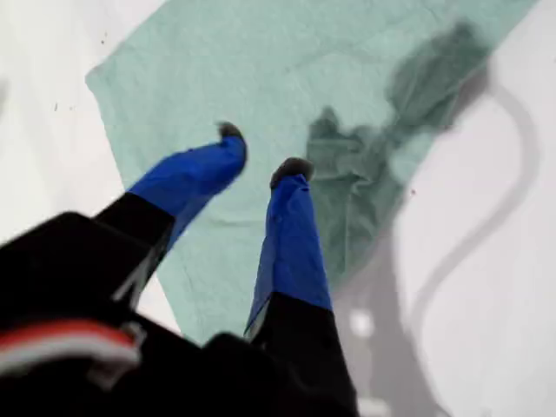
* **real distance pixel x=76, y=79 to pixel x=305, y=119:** 29.8 cm.
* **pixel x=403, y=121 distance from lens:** 30.2 cm.
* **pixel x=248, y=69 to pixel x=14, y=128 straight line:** 34.9 cm.
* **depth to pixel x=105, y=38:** 46.3 cm.
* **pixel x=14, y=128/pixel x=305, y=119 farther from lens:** Pixel x=14, y=128.
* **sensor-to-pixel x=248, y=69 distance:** 36.2 cm.
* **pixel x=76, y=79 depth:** 48.4 cm.
